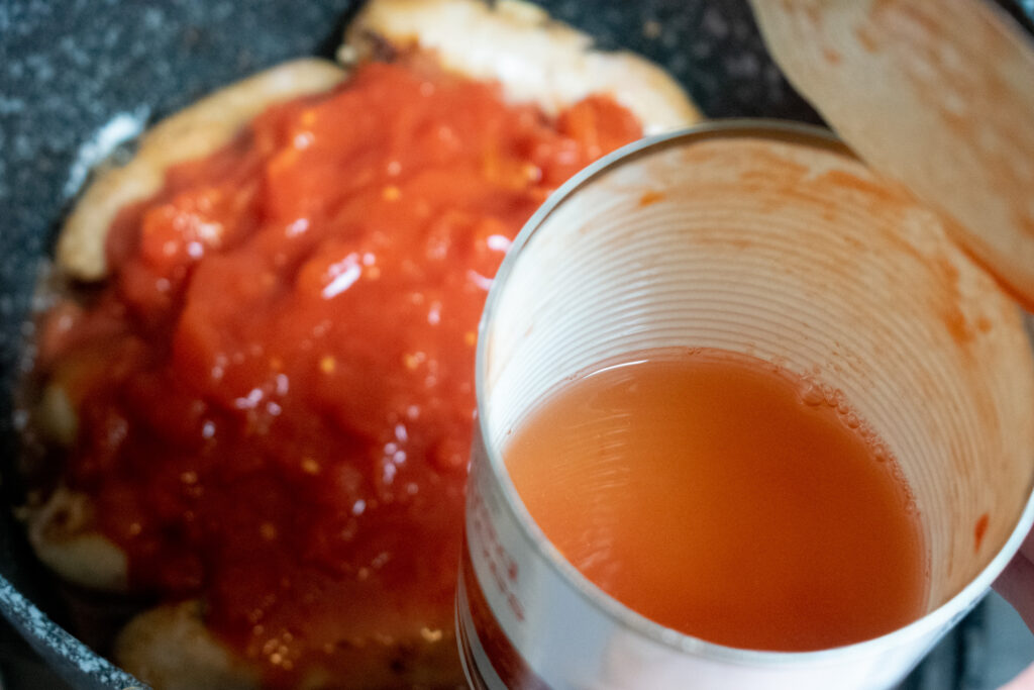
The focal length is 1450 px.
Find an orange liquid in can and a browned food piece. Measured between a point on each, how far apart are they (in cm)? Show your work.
Orange liquid in can: pixel (725, 502), depth ≈ 24.1 cm
Browned food piece: pixel (179, 149), depth ≈ 37.6 cm
Difference in the image plane ≈ 14.4 cm
Depth difference = 37.6 - 24.1 = 13.5 cm
Distance = √(difference in the image plane² + depth difference²) = √(14.4² + 13.5²) = 19.7 cm
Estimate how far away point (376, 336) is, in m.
0.320
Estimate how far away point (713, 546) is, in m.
0.234
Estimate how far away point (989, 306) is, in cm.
22.1
